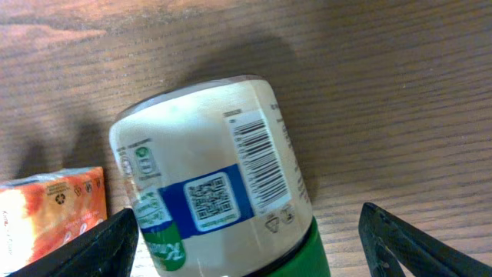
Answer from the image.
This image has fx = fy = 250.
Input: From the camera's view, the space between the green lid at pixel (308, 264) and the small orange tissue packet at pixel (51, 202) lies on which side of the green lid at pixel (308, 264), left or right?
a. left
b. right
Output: a.
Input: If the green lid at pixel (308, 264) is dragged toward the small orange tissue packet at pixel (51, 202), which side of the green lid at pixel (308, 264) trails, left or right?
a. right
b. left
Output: a.
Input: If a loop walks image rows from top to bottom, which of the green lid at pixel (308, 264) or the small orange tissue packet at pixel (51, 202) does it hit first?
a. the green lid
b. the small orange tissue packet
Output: b.
